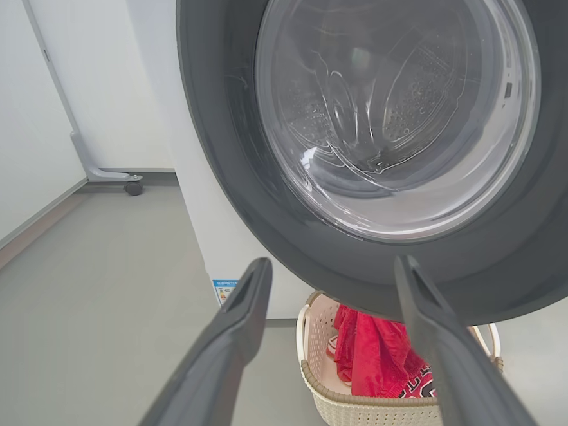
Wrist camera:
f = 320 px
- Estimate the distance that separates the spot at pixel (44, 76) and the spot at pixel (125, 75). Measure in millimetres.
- 233 mm.
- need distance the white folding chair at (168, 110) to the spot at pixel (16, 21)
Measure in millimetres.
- Not in this picture.
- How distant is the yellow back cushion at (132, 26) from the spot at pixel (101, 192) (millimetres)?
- Not found.
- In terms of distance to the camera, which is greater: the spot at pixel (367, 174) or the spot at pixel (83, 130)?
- The spot at pixel (83, 130).
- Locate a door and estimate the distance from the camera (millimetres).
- (431, 114), 423 mm
